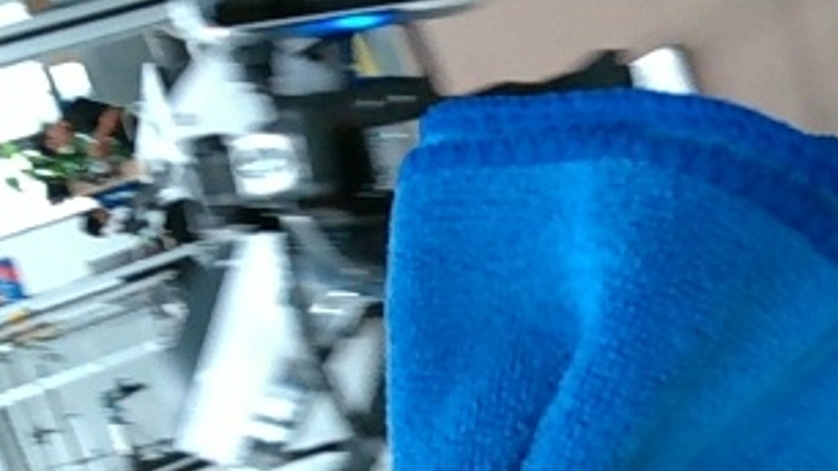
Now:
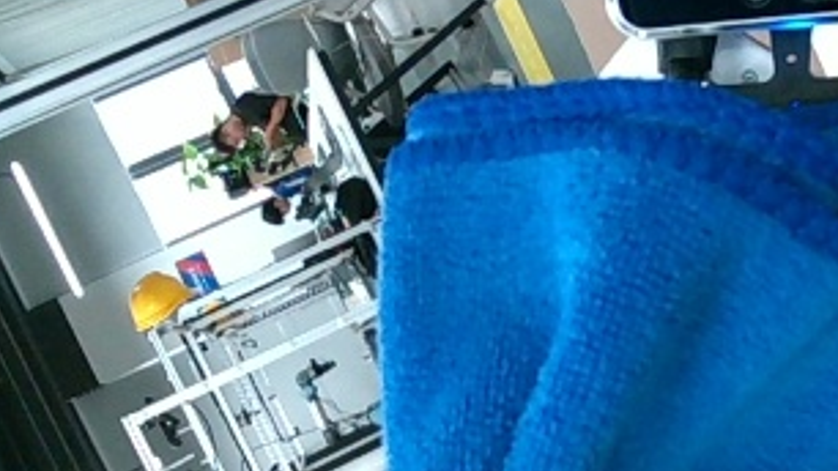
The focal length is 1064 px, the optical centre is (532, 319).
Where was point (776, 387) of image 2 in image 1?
moved
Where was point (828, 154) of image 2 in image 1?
moved
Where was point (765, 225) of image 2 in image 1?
moved
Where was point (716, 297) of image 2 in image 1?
moved
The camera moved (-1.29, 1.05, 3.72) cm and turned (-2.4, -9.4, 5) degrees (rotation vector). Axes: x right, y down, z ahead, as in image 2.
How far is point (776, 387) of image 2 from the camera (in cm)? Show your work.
Same point in image 1: it moved, so can't triangulate
Estimated depth ~ 16.3 cm
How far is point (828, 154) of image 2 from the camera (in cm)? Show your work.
Same point in image 1: it moved, so can't triangulate
Estimated depth ~ 15.6 cm
